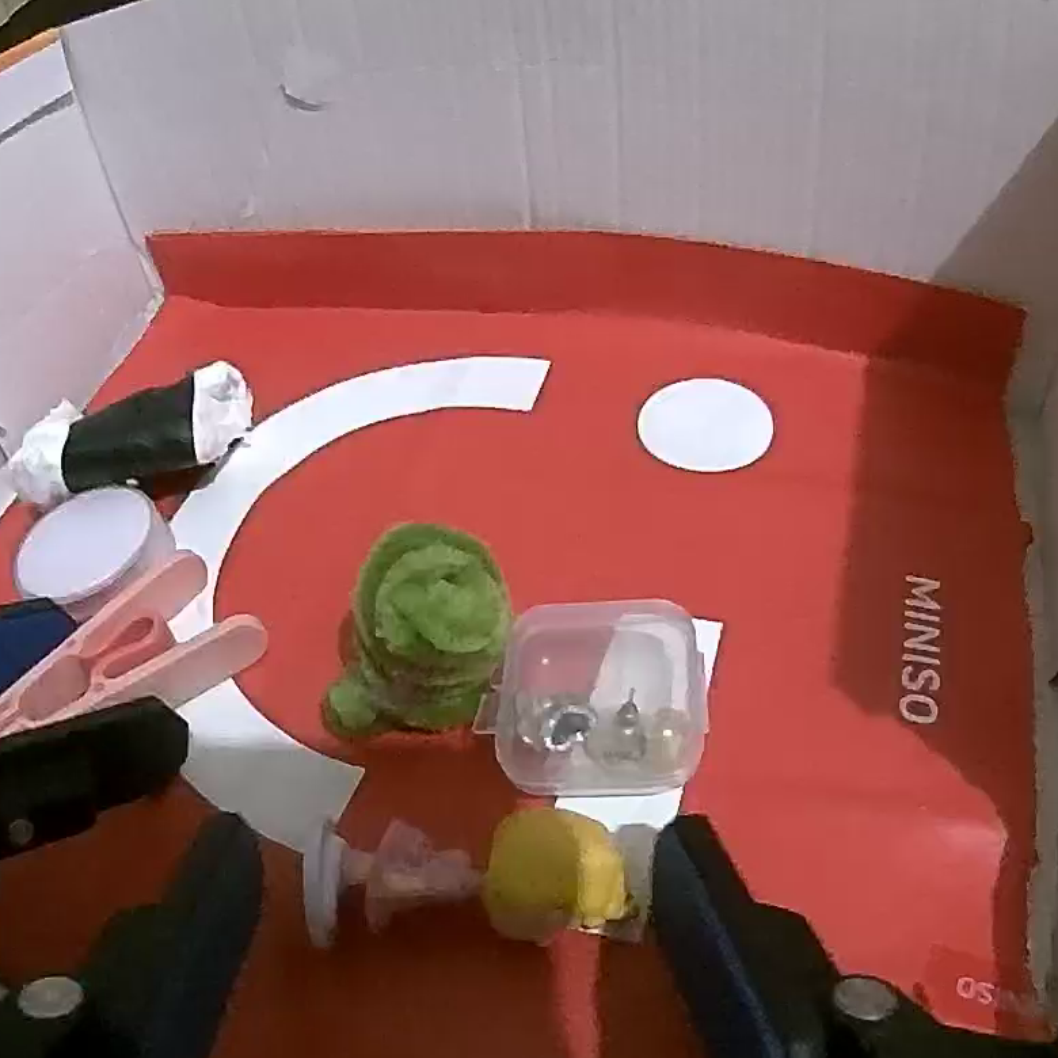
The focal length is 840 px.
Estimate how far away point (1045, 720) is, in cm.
12.8
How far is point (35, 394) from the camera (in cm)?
22.1
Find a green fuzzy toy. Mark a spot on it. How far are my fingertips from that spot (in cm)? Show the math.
Where the fingertips would meet: at (456, 849), depth ≈ 12.9 cm
Green fuzzy toy: at (430, 601), depth ≈ 13.2 cm
Forward = object depth − fingertip depth = 13.2 − 12.9 = 0.3 cm
Right of the fingertips ≈ -0.4 cm
Down from the fingertips ≈ -3.9 cm
Straight-line distance = √(forward² + right² + down²) = √(0.3² + (-0.4)² + (-3.9)²) = 3.9 cm
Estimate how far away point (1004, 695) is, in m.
0.132
